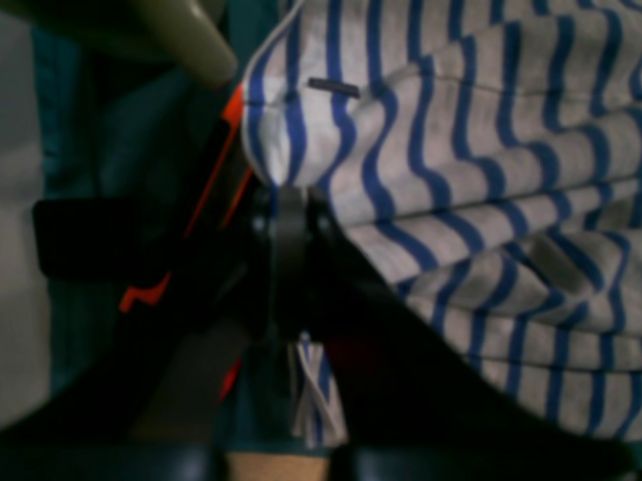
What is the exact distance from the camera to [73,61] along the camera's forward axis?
0.177m

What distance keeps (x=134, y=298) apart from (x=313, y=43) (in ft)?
0.491

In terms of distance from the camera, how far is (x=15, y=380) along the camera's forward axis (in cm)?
20.3

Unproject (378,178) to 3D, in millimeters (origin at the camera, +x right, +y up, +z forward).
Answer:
(25, 28, 168)

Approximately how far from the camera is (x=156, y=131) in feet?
0.596

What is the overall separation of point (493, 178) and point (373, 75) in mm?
72

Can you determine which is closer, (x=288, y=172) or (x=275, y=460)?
(x=288, y=172)

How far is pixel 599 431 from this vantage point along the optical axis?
19.1 cm

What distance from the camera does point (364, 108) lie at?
6.49 inches

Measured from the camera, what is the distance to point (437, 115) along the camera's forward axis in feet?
0.564

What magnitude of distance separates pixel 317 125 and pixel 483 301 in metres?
0.112

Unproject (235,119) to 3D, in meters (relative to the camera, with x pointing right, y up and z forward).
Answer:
(-0.039, 0.055, 0.163)

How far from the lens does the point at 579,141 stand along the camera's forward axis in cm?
17.2

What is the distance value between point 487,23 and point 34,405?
12.64 inches

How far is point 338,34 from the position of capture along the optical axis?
166 millimetres

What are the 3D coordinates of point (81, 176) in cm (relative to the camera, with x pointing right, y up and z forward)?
(-13.0, 3.5, 18.6)

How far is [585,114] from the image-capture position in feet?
0.577

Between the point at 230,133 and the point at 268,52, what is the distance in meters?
0.039

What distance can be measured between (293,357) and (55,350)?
0.142m
